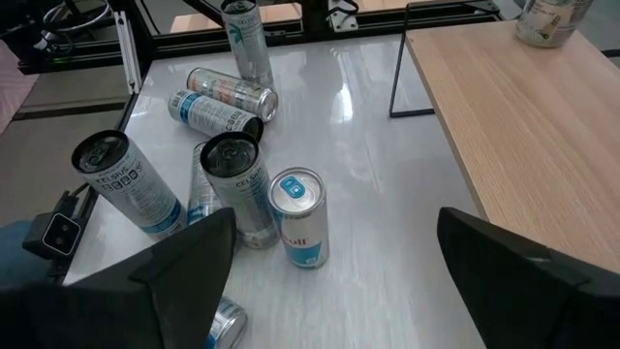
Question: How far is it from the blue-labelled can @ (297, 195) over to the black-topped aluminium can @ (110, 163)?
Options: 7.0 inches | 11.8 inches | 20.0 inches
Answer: 7.0 inches

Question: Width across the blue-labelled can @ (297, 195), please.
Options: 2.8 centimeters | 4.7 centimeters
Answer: 4.7 centimeters

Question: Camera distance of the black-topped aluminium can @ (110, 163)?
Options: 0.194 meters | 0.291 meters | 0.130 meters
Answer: 0.291 meters

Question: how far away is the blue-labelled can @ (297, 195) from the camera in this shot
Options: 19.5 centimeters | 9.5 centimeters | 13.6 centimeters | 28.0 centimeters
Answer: 28.0 centimeters

